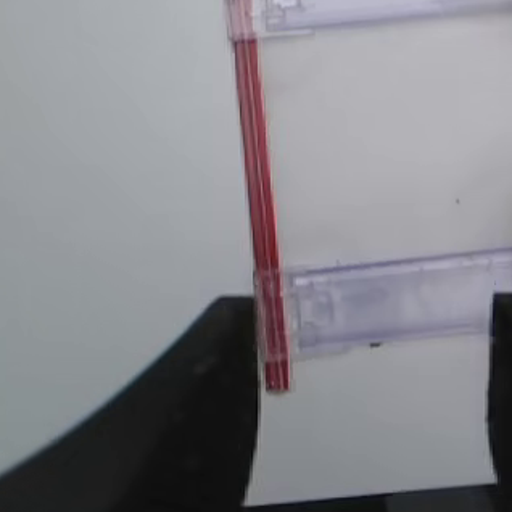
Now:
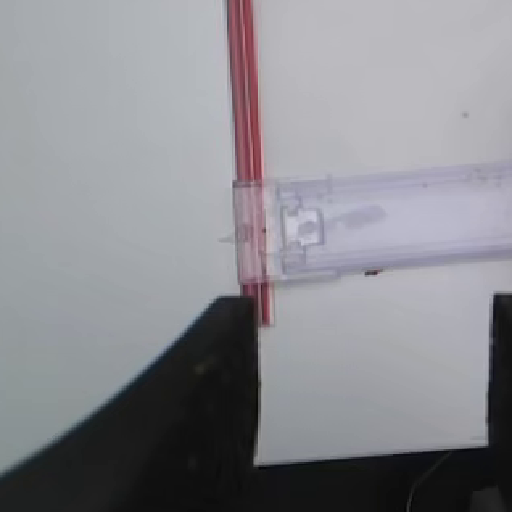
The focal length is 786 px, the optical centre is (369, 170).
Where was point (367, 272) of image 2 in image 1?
[372, 344]
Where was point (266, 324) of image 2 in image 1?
[286, 390]
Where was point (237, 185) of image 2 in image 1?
[256, 274]
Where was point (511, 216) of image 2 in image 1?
hidden
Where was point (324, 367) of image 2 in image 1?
[337, 428]
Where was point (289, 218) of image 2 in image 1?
[303, 301]
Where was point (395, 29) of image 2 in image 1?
[395, 125]
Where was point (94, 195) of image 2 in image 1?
[132, 282]
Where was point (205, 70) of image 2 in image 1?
[224, 165]
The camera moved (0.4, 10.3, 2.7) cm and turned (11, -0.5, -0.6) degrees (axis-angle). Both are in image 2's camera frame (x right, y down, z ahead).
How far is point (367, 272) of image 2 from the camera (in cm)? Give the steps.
In image 1: (372, 344)
Lens distortion: small
Corrected for the turn = (372, 344) rotated by (-11, 0.5, 0.6) degrees = (377, 512)
Shift in y = 512 - 272 = 240 px
Pixels from centre = 512 - 170 = 342 px
Depth = (focal length * move down - pixels from centre * move ahead) / shift = (786 * 10.3 - 342 * 2.7) / 240 = (8095.8 - 923.4) / 240 = 7172.4 / 240 = 29.9 cm
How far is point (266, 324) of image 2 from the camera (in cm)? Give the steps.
In image 1: (286, 390)
Lens distortion: small
Corrected for the turn = (286, 390) rotated by (-11, 0.5, 0.6) degrees = (284, 563)
Shift in y = 563 - 324 = 239 px
Pixels from centre = 563 - 170 = 393 px
Depth = (focal length * move down - pixels from centre * move ahead) / shift = (786 * 10.3 - 393 * 2.7) / 239 = (8095.8 - 1061.1) / 239 = 7034.7 / 239 = 29.4 cm
